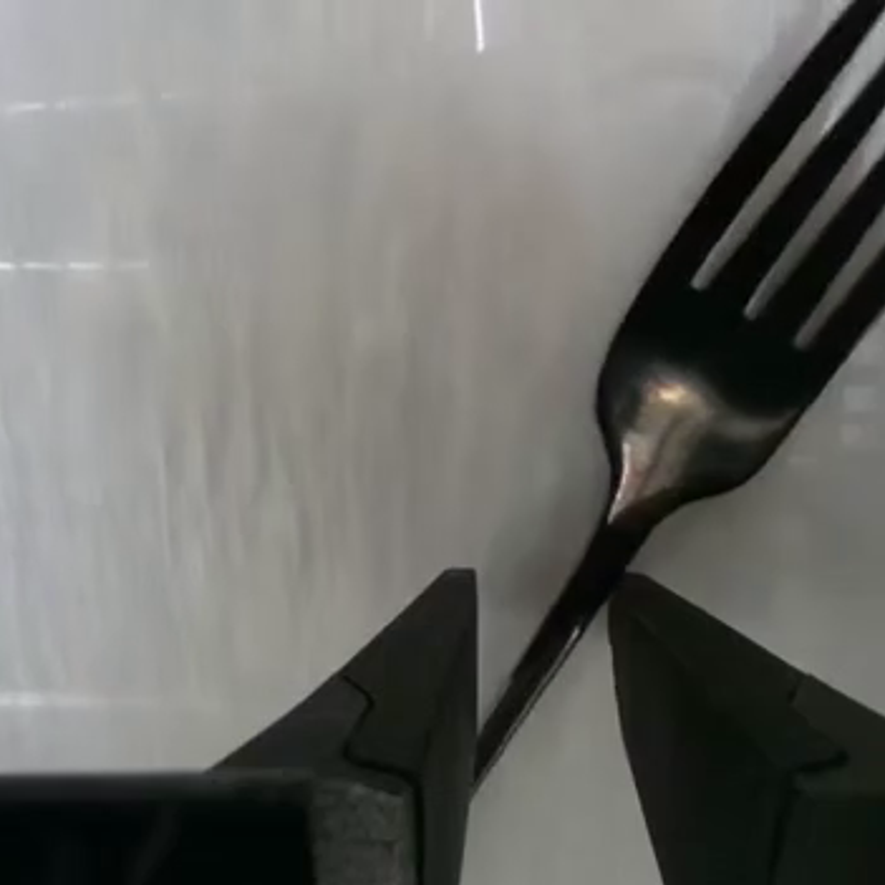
1. gripper to the dark grey-black fork seen at (717, 379): go left or go right?
Right.
